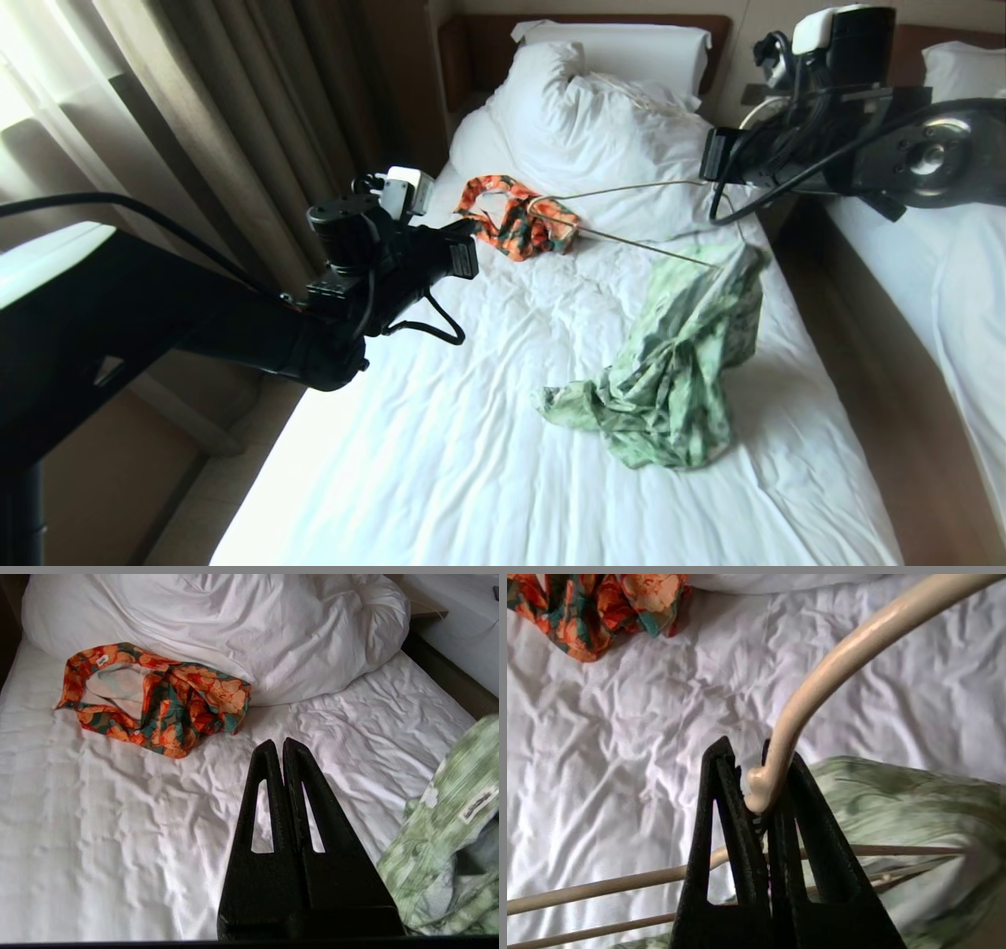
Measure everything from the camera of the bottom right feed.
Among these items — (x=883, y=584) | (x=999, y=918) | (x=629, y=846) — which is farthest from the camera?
(x=883, y=584)

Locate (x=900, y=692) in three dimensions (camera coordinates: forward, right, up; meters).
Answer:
(0.692, 0.199, 0.095)

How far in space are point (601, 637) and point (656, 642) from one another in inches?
3.42

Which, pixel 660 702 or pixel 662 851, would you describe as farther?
pixel 660 702

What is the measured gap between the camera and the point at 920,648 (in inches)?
28.21

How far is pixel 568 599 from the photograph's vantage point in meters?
0.725

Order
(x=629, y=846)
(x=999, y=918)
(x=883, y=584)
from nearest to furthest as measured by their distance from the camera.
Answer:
(x=999, y=918), (x=629, y=846), (x=883, y=584)

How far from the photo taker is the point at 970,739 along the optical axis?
0.656m

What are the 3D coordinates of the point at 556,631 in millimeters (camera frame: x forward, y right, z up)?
(764, -327, 211)

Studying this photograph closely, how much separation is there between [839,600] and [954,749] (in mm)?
290

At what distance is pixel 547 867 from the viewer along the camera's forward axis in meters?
0.638

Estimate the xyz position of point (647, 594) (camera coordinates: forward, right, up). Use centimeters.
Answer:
(70.7, -16.3, 24.7)

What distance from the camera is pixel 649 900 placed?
2.007 feet

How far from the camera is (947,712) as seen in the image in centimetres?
67.4

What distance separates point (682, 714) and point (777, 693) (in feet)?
0.467

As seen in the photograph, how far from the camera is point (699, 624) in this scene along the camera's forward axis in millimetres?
777

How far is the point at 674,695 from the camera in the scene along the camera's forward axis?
728mm

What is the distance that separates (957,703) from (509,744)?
2.159 ft

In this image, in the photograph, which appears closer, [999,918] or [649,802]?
[999,918]

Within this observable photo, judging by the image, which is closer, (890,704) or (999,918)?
(999,918)

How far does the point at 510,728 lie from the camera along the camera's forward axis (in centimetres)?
72.9

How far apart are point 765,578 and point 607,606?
0.246 meters

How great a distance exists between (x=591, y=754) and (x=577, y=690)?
0.390 ft
